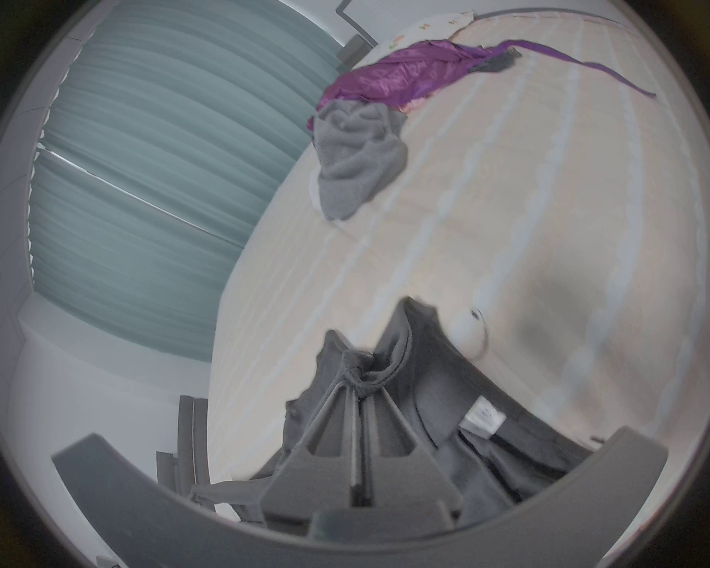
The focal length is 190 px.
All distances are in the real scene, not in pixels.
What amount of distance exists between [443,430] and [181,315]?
2.172m

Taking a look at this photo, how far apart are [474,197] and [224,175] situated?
1483 millimetres

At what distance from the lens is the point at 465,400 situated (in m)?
0.104

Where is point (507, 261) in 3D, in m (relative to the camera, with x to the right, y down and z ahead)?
(0.110, -0.016, 0.115)

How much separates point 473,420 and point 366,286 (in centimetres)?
15.6

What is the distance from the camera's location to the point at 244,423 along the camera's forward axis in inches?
12.66

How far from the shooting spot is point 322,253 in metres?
0.307

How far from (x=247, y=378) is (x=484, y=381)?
1.479ft

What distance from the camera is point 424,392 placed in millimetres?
126

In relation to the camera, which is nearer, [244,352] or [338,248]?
[338,248]

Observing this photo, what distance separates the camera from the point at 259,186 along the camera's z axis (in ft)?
3.852

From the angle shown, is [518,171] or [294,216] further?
[294,216]

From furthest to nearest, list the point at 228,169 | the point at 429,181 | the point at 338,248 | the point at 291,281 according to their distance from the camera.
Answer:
the point at 228,169 → the point at 291,281 → the point at 338,248 → the point at 429,181

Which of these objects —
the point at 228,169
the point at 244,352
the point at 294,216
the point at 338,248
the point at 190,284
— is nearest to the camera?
the point at 338,248

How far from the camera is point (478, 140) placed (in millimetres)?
159

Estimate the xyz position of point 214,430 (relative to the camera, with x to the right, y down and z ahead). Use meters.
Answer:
(-0.511, 0.532, 0.491)

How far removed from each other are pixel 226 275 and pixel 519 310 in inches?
70.10

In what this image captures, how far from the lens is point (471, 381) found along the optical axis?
0.348ft

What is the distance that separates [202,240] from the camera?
3.921 feet

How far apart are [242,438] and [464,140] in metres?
0.639

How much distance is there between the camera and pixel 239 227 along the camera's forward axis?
1.267 m

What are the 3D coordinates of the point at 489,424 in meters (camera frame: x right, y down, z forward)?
(0.084, 0.088, 0.087)

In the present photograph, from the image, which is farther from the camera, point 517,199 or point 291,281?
point 291,281
